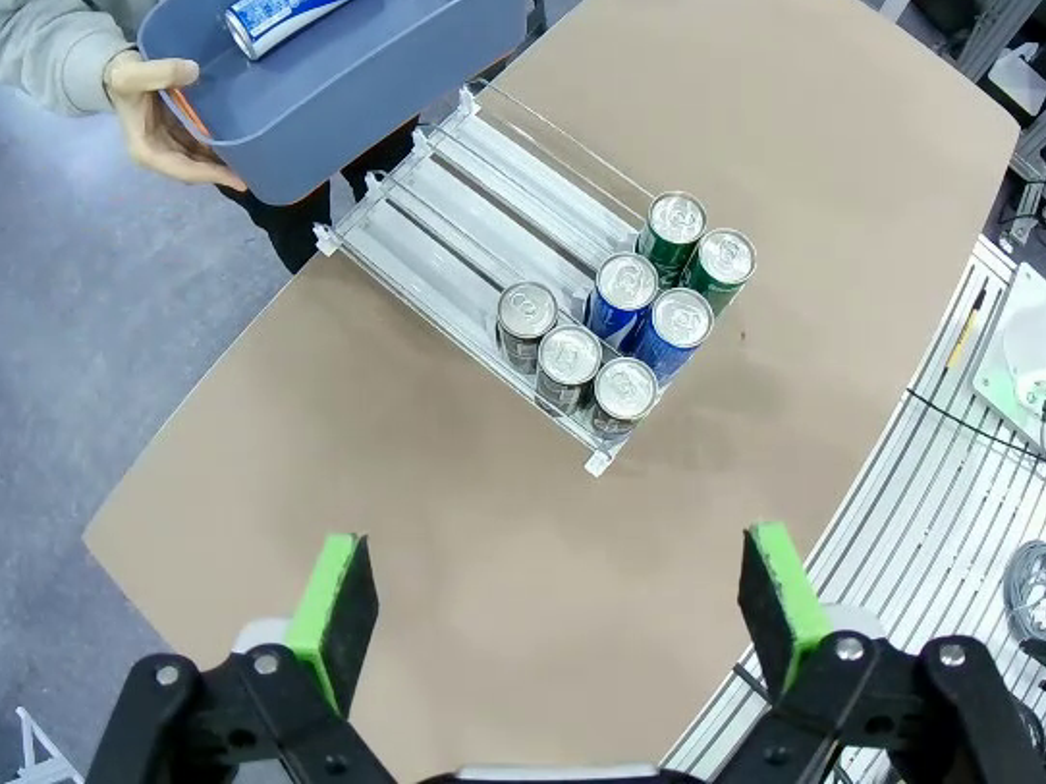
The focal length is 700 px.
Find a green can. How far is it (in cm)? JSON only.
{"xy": [724, 261], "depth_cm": 57.8}
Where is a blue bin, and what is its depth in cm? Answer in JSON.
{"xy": [292, 116], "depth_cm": 42.4}
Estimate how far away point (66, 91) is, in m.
0.458
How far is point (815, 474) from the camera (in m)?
0.668
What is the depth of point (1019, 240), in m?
1.658
